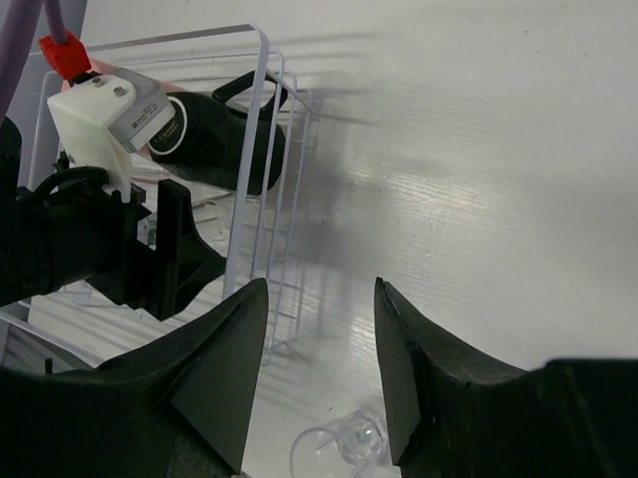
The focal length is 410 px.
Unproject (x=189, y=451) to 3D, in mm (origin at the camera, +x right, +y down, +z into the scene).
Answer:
(-23, 38, 75)

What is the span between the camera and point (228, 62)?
48.1 cm

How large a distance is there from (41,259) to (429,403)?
0.802ft

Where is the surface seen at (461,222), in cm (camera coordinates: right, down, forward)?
(11.8, -1.3, 33.8)

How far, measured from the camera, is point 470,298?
0.331m

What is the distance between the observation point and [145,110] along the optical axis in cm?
25.2

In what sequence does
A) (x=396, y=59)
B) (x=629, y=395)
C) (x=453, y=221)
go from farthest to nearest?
(x=396, y=59)
(x=453, y=221)
(x=629, y=395)

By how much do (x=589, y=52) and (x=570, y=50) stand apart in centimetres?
1.3

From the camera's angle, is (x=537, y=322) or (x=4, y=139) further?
(x=537, y=322)

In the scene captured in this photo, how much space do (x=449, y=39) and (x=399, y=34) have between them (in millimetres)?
49

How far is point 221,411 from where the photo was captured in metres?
0.094

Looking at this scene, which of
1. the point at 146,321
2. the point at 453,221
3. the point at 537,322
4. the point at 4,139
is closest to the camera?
the point at 4,139

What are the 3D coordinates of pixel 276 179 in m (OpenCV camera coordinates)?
(-0.045, -0.062, 0.436)

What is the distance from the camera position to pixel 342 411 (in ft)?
1.261

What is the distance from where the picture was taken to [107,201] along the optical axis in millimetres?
266

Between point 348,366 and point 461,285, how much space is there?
129 millimetres

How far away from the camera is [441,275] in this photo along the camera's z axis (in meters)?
0.344

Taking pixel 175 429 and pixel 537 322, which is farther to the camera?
pixel 537 322

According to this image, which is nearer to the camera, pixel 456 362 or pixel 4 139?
pixel 456 362

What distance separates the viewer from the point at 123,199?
10.42 inches

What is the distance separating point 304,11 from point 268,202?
0.205 meters

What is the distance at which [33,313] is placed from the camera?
0.674 meters

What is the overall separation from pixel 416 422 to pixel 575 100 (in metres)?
0.319
